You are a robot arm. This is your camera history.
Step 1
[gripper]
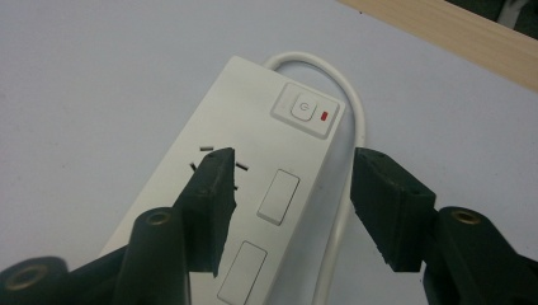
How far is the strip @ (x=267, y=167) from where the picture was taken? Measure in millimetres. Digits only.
160
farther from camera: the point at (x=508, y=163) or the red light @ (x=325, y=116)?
point at (x=508, y=163)
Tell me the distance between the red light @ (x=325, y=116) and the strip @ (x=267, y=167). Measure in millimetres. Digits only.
51
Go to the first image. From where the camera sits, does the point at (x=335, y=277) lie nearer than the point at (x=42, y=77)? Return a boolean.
True
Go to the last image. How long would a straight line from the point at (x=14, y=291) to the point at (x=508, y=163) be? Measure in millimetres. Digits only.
270
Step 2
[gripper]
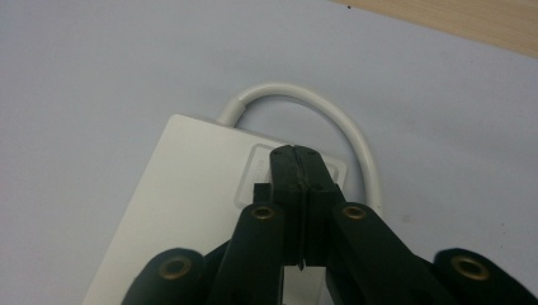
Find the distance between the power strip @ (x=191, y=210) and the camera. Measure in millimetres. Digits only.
114
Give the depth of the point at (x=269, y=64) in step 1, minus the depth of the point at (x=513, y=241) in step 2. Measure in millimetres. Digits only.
81
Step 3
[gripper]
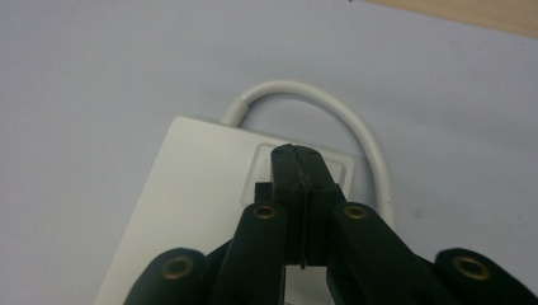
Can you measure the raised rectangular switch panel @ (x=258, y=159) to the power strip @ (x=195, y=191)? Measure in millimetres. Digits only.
29
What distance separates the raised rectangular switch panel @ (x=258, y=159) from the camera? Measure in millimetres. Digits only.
119
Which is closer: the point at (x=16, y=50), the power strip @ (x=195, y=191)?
power strip @ (x=195, y=191)
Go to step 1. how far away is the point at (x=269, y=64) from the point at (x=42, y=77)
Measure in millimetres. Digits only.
167
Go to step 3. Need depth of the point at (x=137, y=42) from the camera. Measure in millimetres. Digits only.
176
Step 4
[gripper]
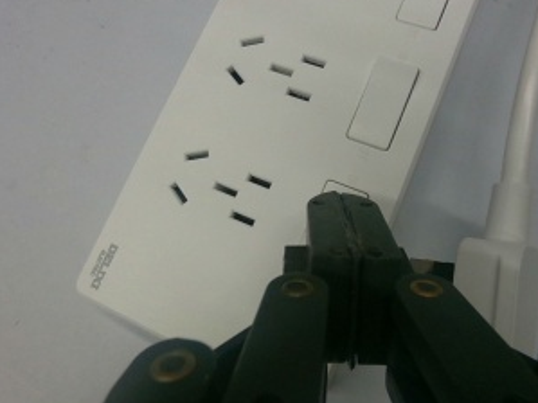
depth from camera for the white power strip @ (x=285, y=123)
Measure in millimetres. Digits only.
127
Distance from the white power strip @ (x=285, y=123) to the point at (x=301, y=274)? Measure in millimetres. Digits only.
65
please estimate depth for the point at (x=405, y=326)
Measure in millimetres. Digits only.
64
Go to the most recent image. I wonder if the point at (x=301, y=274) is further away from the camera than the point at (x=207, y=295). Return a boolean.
False
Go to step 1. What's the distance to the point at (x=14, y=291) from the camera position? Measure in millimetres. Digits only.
51
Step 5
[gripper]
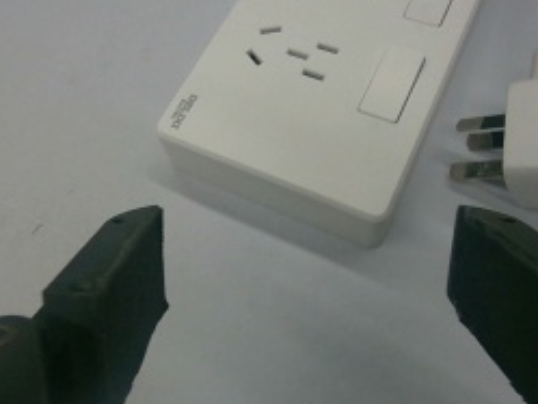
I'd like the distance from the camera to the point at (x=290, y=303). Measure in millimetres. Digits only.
159
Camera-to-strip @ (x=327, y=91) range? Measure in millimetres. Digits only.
164
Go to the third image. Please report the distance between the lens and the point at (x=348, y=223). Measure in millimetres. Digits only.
67
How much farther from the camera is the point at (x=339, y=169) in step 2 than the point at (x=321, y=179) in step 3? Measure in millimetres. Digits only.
39
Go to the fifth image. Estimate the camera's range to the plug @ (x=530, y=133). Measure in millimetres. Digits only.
139
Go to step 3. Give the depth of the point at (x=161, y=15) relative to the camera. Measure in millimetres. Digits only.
182
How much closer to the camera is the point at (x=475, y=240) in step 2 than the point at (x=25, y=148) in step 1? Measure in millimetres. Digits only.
47
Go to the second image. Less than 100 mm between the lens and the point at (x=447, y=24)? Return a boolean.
False
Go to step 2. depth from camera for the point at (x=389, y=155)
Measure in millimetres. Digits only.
147
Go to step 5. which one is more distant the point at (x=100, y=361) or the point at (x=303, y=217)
point at (x=303, y=217)
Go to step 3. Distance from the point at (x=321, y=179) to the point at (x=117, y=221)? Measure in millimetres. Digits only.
111
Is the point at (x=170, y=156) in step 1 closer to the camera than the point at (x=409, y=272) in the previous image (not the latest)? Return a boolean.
False
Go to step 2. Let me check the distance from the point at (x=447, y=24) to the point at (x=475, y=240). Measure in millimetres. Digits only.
137
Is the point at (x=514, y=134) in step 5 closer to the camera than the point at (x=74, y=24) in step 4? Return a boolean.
True
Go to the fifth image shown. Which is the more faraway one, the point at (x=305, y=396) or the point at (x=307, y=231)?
point at (x=307, y=231)
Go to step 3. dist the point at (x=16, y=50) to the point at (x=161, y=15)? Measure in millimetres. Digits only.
96
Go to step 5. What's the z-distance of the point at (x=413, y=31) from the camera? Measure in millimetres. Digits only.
170
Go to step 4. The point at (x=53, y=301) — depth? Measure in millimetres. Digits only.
159
